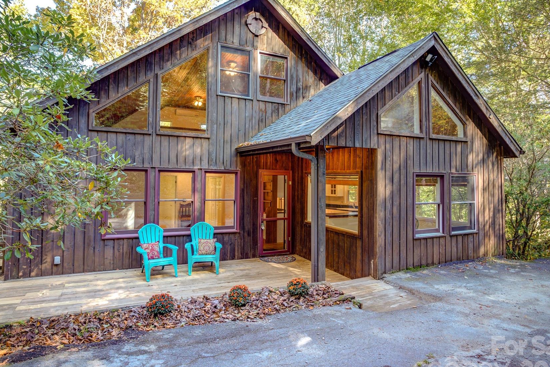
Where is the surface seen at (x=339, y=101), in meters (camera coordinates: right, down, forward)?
(1.19, -1.54, 6.18)

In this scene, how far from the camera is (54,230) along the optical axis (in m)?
3.17

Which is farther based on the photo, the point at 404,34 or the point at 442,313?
the point at 404,34

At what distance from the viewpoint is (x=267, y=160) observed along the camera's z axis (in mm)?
8116

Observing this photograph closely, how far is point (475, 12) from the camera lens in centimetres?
1325

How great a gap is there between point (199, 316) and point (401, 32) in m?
16.0

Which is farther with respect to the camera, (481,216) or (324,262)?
(481,216)

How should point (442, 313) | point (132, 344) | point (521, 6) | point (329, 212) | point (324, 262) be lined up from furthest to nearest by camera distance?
point (521, 6) > point (329, 212) > point (324, 262) > point (442, 313) > point (132, 344)

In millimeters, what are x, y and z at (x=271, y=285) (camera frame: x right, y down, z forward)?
(-74, 1771, 5821)

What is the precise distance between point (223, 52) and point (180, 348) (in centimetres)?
629

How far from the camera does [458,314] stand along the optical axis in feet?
15.1

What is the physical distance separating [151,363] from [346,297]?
2.95m

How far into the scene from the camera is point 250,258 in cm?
787

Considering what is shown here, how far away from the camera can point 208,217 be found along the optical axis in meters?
7.41

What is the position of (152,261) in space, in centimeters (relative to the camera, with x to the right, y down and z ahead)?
(-227, 144, 606)

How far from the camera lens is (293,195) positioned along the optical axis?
8.54 metres

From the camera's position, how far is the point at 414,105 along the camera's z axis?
22.2 ft

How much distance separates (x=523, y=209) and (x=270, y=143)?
6.59 m

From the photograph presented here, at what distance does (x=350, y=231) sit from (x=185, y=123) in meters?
4.17

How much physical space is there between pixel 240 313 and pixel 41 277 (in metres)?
4.01

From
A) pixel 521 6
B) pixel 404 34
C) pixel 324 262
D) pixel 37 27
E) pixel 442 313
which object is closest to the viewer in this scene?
pixel 37 27

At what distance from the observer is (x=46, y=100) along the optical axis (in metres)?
5.26

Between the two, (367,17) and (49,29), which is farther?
(367,17)
